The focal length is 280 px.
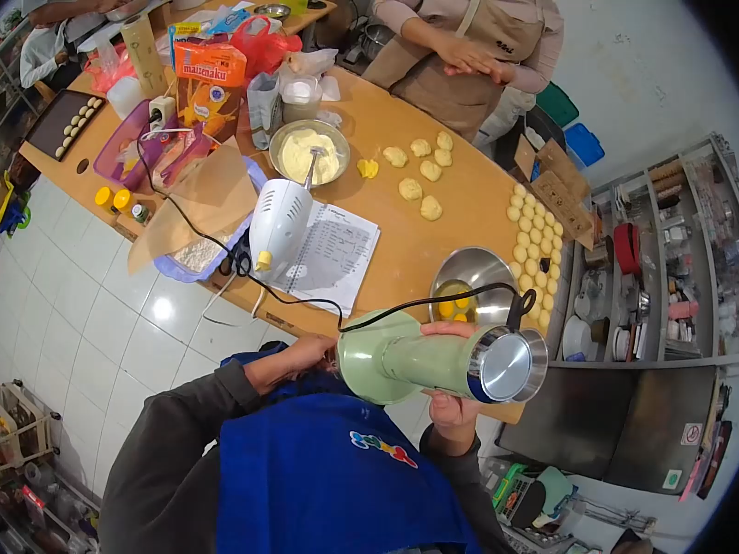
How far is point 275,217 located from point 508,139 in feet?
7.86

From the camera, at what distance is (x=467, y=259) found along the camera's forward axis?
0.58 meters

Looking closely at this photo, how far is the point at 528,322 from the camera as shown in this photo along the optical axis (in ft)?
2.44

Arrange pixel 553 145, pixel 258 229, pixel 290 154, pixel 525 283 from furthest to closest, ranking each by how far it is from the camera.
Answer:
pixel 553 145 → pixel 525 283 → pixel 290 154 → pixel 258 229

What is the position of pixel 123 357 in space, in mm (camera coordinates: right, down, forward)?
(-1128, 380, 905)

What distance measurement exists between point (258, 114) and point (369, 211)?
1.091ft

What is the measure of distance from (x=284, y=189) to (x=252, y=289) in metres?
0.23

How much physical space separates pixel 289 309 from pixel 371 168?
383 mm

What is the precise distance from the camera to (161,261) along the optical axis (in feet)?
1.33

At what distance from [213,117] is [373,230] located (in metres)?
0.42

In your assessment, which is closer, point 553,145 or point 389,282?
point 389,282

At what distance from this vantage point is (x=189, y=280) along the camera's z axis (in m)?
0.43

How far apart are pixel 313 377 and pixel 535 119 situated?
2866 millimetres

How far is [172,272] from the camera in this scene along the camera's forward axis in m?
0.41

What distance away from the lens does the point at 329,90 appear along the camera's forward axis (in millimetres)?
664

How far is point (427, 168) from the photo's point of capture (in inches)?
27.35

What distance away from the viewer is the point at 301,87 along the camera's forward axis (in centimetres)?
51.5

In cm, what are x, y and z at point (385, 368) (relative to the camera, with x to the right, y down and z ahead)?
(2.0, 10.8, 32.6)

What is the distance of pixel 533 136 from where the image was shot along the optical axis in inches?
69.30

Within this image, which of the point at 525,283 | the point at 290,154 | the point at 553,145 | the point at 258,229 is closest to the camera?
the point at 258,229

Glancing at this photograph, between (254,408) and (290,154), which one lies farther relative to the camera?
(290,154)

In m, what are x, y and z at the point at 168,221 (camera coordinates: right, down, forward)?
(-0.379, -0.109, 0.434)
